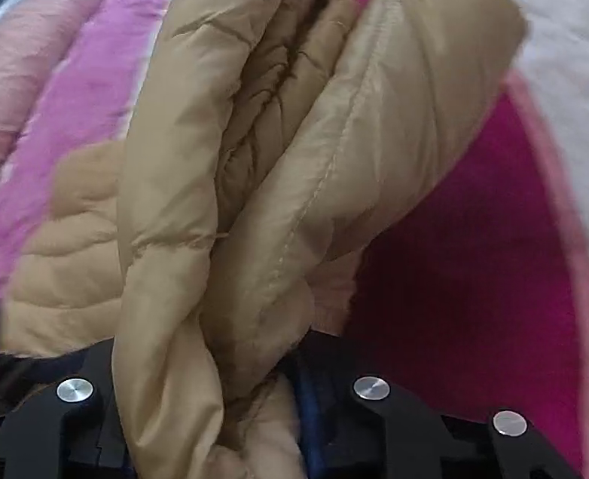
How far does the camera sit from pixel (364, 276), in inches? About 10.4 inches.
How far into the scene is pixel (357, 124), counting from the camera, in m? About 0.098 meters.
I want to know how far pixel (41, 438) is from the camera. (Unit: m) About 0.065 meters.
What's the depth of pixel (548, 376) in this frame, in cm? About 18.1 centimeters.
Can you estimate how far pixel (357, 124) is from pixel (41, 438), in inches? About 3.4 inches.
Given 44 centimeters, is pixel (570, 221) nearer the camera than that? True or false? True.
